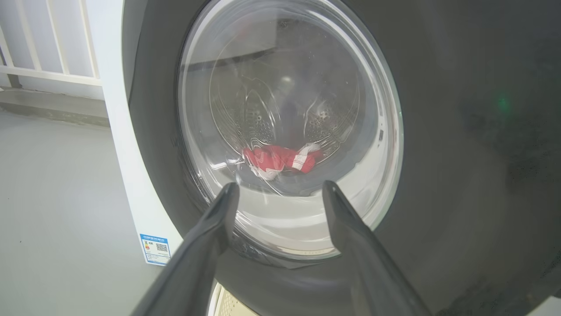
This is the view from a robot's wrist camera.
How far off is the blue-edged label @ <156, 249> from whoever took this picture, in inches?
20.6 in
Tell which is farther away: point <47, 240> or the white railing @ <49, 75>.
The white railing @ <49, 75>
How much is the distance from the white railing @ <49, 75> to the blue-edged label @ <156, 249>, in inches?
45.4 in
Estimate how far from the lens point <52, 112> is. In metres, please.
1.019 m
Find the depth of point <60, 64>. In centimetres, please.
96.4 cm
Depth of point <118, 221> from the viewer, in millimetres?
682 mm
